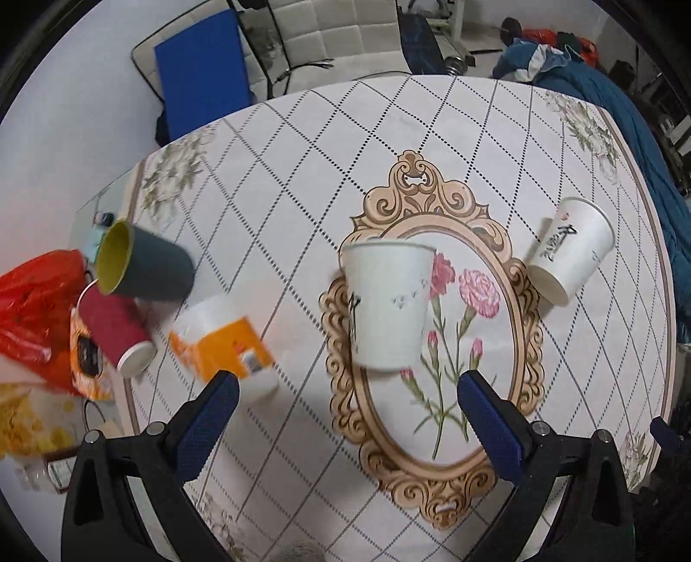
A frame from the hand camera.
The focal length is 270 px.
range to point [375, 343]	19.9 centimetres
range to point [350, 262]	20.5 centimetres
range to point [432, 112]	26.5 centimetres
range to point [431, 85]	27.0 centimetres
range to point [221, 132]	31.6 centimetres
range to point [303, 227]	27.2 centimetres
